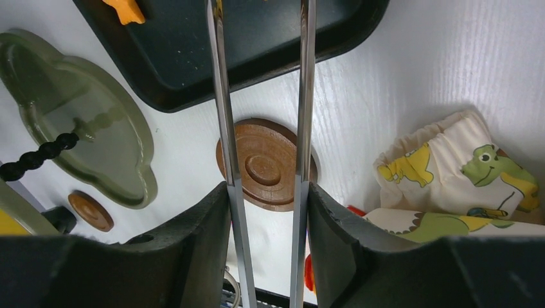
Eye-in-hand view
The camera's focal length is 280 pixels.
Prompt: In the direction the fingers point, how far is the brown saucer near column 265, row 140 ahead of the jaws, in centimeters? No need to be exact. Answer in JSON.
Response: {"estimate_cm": 9}

